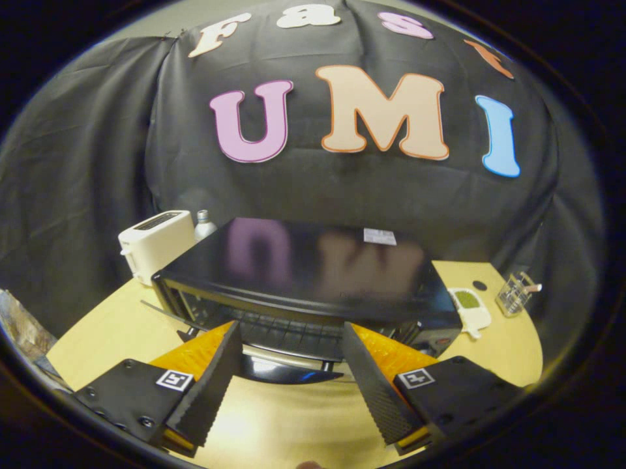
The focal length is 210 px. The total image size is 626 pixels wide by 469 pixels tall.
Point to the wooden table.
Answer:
[122,332]

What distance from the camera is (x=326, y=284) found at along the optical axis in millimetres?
199

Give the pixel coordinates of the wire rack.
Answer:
(285, 329)

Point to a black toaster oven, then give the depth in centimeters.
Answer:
(305, 273), 21.5 centimeters

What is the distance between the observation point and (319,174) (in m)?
0.597

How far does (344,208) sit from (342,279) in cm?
45.3

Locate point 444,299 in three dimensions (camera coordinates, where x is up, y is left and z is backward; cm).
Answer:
(-7.1, -13.1, -17.3)

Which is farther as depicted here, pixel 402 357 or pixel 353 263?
pixel 353 263

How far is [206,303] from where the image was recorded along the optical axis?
0.256 metres

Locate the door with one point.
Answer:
(282,368)

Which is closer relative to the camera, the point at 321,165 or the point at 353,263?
the point at 353,263

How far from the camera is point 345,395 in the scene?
0.729 feet

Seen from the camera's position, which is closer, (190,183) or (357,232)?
(357,232)

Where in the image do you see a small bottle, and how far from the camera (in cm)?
[204, 225], 44.0 cm

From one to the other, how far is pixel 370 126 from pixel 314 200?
0.990 ft

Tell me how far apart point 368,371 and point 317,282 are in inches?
4.84

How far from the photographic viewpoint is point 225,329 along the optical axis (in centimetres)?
12.1

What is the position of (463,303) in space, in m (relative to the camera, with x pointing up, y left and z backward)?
(-0.176, -0.356, -0.381)

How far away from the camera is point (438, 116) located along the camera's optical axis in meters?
0.426

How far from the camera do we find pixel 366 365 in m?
0.090

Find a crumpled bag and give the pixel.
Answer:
(21, 326)

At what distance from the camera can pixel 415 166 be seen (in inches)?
20.39

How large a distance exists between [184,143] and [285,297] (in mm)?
785
